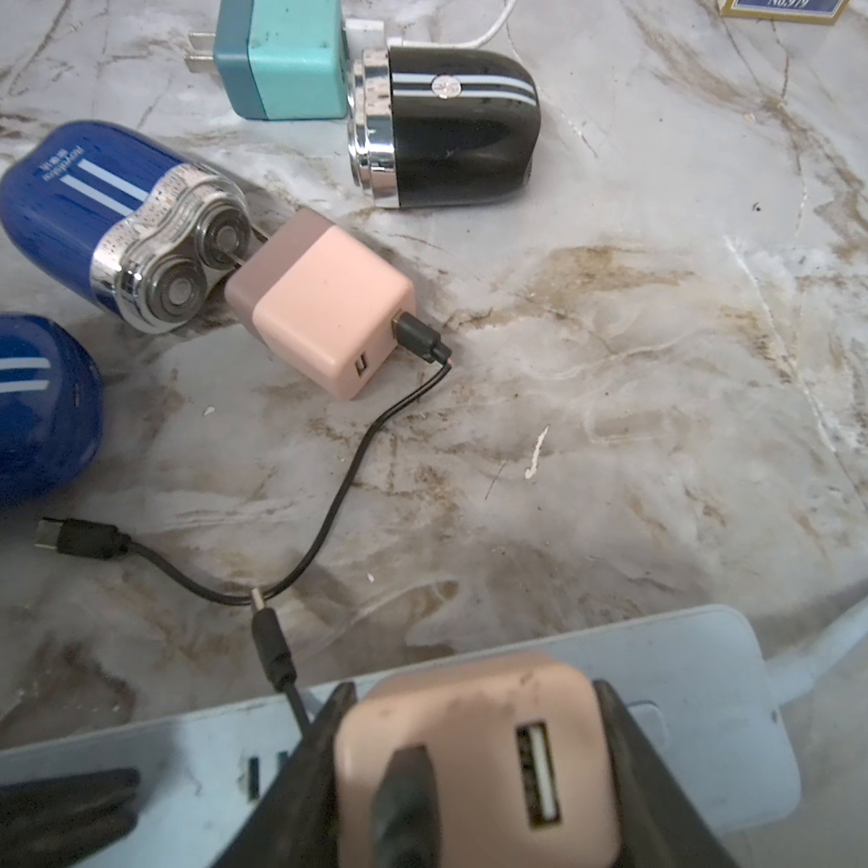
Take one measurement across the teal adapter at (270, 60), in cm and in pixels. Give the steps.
Real size: about 6.5 cm
Endpoints: (186, 60), (345, 60)
Size in pixels = 345 - 186 = 159 px
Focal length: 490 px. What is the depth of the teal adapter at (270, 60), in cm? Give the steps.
Depth = focal length * real size / size in pixels = 490 * 6.5 / 159 = 20.0 cm
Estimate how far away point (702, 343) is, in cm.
17.9
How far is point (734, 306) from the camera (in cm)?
18.5
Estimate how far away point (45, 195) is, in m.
0.149
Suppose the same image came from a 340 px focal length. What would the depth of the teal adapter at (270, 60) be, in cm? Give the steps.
Depth = focal length * real size / size in pixels = 340 * 6.5 / 159 = 13.9 cm
